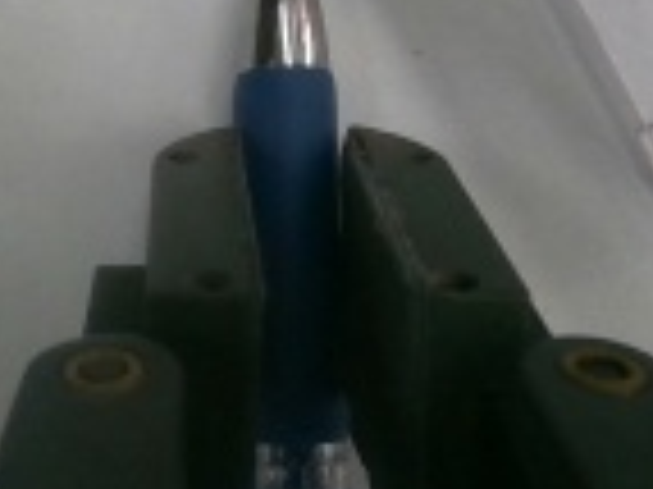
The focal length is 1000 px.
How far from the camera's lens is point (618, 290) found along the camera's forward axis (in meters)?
0.12

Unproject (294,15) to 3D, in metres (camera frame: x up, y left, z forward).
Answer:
(0.024, 0.004, 0.104)

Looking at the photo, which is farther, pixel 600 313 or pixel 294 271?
pixel 600 313

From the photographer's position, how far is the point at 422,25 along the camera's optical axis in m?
0.12

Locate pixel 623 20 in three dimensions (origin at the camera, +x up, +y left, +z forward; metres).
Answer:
(0.026, -0.034, 0.118)

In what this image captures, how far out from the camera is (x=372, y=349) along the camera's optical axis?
0.274ft

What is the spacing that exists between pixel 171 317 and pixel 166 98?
46 mm

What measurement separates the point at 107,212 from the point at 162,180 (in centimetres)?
2.7

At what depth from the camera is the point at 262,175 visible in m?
0.09

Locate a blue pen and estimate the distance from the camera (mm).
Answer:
(289,180), 91 mm

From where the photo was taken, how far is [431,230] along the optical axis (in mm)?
81

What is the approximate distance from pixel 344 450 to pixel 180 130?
4.0 centimetres

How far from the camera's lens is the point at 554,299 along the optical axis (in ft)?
0.38

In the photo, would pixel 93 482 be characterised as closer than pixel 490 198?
Yes

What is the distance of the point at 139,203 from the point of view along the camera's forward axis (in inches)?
4.38

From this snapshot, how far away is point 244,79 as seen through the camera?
9.8 centimetres

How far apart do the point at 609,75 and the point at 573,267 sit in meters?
0.02

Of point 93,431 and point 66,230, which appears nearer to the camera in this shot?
point 93,431
